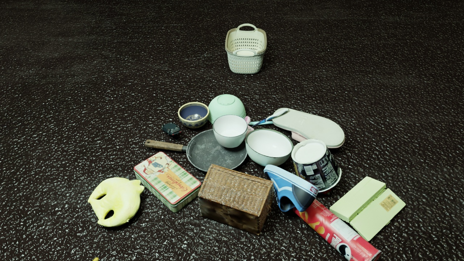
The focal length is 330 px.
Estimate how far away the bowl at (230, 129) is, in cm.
110.6
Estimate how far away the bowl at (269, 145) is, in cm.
107.7
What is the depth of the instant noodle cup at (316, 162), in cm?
98.6
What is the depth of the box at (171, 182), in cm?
101.8
